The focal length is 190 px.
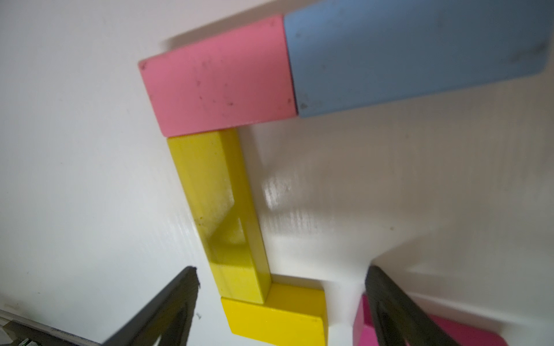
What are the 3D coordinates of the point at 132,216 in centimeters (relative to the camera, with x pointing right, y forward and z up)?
(-9.7, 12.8, -2.8)

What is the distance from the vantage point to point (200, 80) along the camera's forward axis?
0.070 meters

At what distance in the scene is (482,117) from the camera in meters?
0.065

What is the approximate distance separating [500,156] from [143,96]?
14.9 cm

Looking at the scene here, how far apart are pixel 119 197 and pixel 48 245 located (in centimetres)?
12.3

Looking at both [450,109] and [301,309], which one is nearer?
[450,109]

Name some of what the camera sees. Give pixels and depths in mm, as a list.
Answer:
- long yellow block (218,210): 92 mm
- pink block (218,89): 70 mm
- short yellow block (275,318): 106 mm
- magenta block (368,329): 90 mm
- pale blue block (413,51): 52 mm

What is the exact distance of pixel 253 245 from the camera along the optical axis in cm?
9.8

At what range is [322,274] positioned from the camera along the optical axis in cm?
10.3

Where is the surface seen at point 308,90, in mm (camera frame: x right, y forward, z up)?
(9, 62, 24)

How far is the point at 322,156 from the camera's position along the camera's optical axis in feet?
0.272

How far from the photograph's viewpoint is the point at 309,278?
10.7 cm

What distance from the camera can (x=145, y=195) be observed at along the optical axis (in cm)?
11.9

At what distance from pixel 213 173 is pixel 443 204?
9.5cm

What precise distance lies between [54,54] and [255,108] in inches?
4.70

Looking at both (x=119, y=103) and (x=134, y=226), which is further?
(x=134, y=226)

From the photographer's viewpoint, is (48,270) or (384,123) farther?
(48,270)

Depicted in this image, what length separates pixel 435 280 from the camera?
8.7cm
